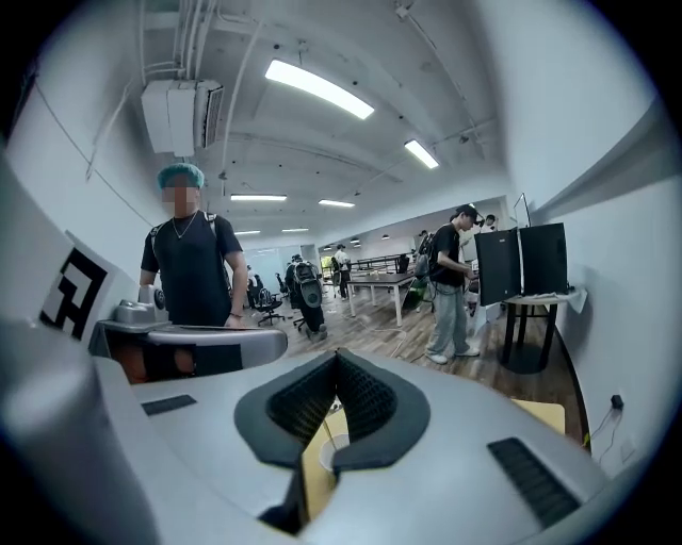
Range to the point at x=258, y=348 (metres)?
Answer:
Close to 0.10 m.
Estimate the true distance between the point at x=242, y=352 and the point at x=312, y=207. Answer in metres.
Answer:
6.51 m or so.
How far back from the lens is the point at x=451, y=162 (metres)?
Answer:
Maybe 3.03 m.
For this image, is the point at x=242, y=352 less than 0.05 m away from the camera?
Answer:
no
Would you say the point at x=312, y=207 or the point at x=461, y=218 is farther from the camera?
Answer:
I'd go with the point at x=312, y=207.
